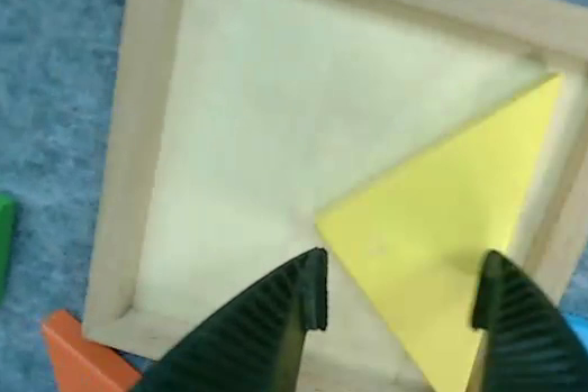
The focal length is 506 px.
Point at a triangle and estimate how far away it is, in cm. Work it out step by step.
Position in the image: (441, 226)
Edge pixels: (349, 194), (509, 245)
Apparent size = √((509 − 349)² + (245 − 194)²) = 168 px
Physical size ≈ 4.3 cm
Depth = focal length × physical size / apparent size = 506 × 4.3 / 168 = 13.0 cm
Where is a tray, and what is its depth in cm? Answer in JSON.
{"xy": [135, 125], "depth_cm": 12.8}
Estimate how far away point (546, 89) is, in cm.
12.0
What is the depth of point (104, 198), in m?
0.134
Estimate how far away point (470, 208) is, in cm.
12.8
